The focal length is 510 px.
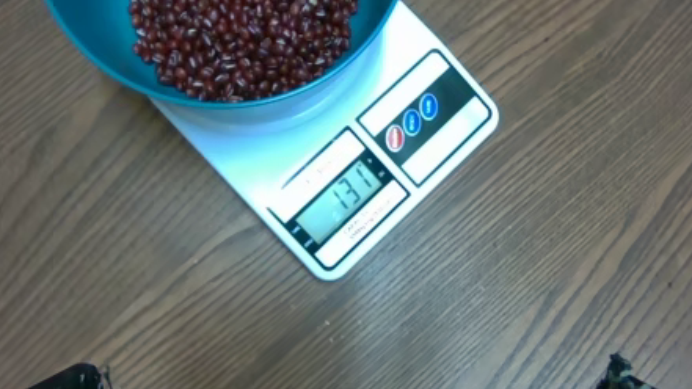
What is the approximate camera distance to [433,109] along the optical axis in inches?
12.19

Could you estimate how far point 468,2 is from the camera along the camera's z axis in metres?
0.342

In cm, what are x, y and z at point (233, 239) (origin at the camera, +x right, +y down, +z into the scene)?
(-6.8, 2.7, 31.0)

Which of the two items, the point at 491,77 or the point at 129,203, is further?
the point at 491,77

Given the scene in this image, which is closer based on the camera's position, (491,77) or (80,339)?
(80,339)

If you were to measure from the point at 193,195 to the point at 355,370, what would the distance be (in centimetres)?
14.5

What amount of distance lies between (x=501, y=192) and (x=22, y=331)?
300 millimetres

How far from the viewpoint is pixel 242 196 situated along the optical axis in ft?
0.963

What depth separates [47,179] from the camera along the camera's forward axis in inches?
12.24

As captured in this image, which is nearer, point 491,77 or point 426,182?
point 426,182

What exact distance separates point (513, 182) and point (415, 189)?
69 millimetres

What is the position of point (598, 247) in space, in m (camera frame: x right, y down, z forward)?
(0.162, 0.034, 0.320)

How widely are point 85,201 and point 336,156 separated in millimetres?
154

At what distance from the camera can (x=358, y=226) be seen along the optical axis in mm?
299

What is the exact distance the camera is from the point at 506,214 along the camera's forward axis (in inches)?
12.62

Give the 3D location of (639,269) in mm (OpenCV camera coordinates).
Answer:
(188, 48, 319)

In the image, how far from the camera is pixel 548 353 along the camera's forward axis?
308 millimetres

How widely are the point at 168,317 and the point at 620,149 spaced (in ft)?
1.001

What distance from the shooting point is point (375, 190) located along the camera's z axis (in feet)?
0.991

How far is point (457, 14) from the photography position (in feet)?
1.115

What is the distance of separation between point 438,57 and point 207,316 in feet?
0.685
